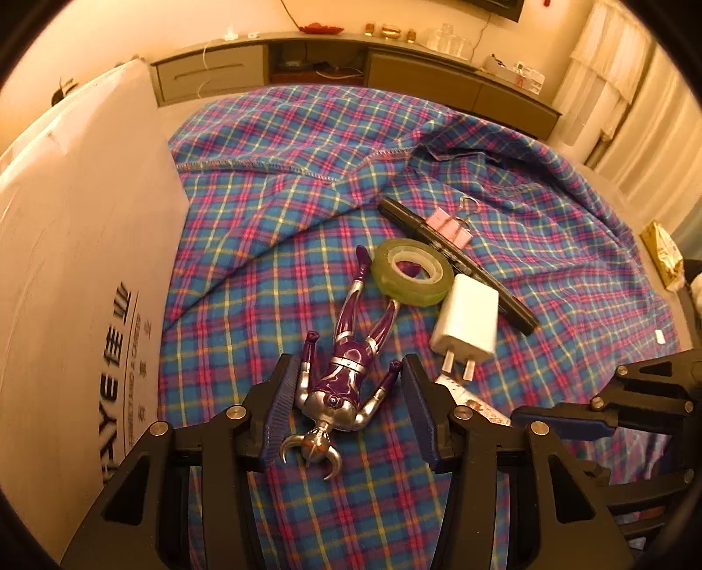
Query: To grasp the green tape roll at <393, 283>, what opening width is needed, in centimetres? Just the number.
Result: 4
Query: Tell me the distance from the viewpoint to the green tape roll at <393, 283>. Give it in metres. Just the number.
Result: 0.14
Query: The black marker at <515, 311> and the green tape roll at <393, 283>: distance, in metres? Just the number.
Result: 0.08
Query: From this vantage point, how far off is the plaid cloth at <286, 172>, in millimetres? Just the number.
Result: 193
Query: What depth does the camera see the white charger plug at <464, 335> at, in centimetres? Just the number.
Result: 12
